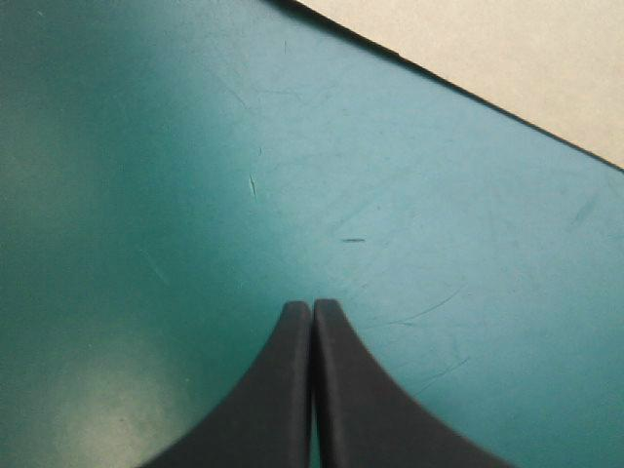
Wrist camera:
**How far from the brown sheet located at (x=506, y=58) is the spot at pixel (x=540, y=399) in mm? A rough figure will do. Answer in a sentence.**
The vector from the spot at pixel (x=540, y=399) to the brown sheet located at (x=506, y=58) has a length of 148 mm.

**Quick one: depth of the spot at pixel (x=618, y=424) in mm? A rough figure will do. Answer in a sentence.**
The camera's distance to the spot at pixel (x=618, y=424) comes out to 190 mm.

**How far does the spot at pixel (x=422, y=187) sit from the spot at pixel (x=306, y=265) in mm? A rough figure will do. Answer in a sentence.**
Measured point to point, the spot at pixel (x=306, y=265) and the spot at pixel (x=422, y=187) are 61 mm apart.

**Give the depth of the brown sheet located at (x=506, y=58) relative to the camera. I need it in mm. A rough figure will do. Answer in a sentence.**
Along the camera's viewing axis, the brown sheet located at (x=506, y=58) is 222 mm out.

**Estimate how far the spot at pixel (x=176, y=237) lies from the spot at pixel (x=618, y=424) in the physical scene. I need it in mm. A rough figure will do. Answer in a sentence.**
The distance separating the spot at pixel (x=618, y=424) and the spot at pixel (x=176, y=237) is roughly 193 mm.

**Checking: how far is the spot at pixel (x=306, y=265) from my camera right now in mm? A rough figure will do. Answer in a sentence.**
The distance from the camera to the spot at pixel (x=306, y=265) is 205 mm.

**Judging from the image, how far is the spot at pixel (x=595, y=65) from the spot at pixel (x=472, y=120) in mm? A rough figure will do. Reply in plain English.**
Straight-line distance, the spot at pixel (x=595, y=65) to the spot at pixel (x=472, y=120): 62 mm.

